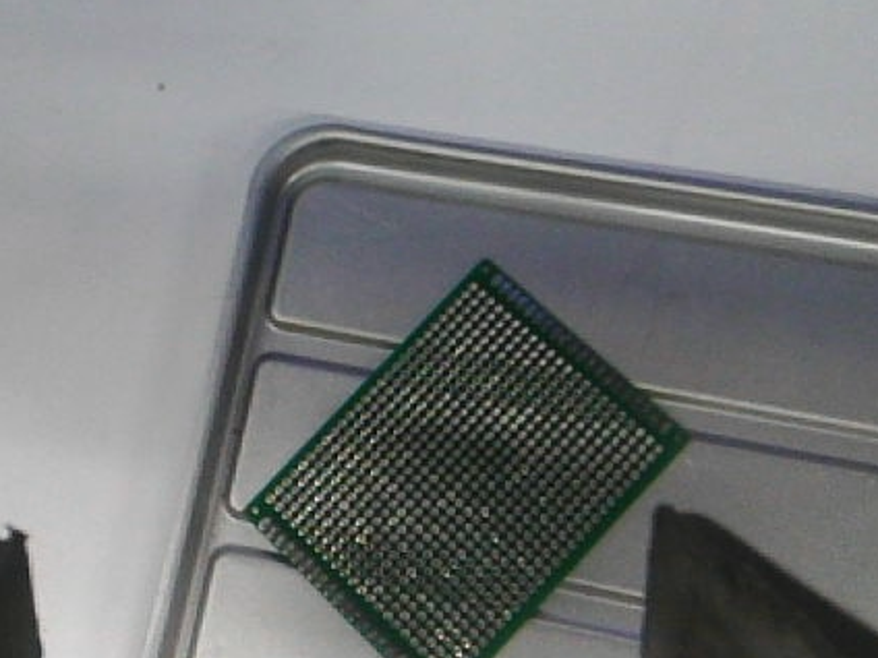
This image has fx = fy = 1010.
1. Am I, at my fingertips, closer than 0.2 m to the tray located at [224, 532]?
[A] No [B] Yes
B
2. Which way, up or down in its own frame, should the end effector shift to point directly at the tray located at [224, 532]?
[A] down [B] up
A
